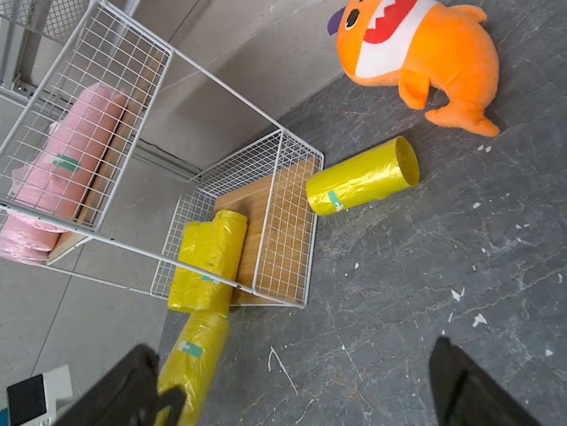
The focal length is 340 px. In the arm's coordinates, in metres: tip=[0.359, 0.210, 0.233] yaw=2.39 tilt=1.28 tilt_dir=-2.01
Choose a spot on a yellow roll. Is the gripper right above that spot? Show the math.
Yellow roll: at (379, 172)
Where the gripper would land: (552, 418)
Gap right in the image ≈ -0.064 m
Gap up in the image ≈ 0.195 m
Image right, in the arm's axes = (cos(yaw), sin(yaw)) = (cos(2.39), sin(2.39)) = (-0.731, 0.683)
Image up, in the arm's axes = (-sin(yaw), cos(yaw)) = (-0.683, -0.731)
Move = gap right * image right + gap up * image up = -0.064 * (-0.731, 0.683) + 0.195 * (-0.683, -0.731) = (-0.086, -0.186) m
Target = tip + move = (0.359, 0.210) + (-0.086, -0.186) = (0.273, 0.024) m
Length of the move = sqrt((-0.086)^2 + (-0.186)^2) = 0.205 m
Lined up (within 0.02 m)? 0.205 >= 0.02, so no
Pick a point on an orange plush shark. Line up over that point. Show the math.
Orange plush shark: at (413, 43)
Where the gripper would land: (552, 418)
Gap right in the image ≈ 0.016 m, ignoring height (the point only appears left of the landing spot because of the viewpoint)
Gap up in the image ≈ 0.291 m
Image right, in the arm's axes = (cos(yaw), sin(yaw)) = (cos(2.39), sin(2.39)) = (-0.731, 0.683)
Image up, in the arm's axes = (-sin(yaw), cos(yaw)) = (-0.683, -0.731)
Move = gap right * image right + gap up * image up = 0.016 * (-0.731, 0.683) + 0.291 * (-0.683, -0.731) = (-0.210, -0.202) m
Target = tip + move = (0.359, 0.210) + (-0.210, -0.202) = (0.149, 0.008) m
Length of the move = sqrt((-0.210)^2 + (-0.202)^2) = 0.291 m
Lined up before the move (within 0.02 m)? 0.291 >= 0.02, so no
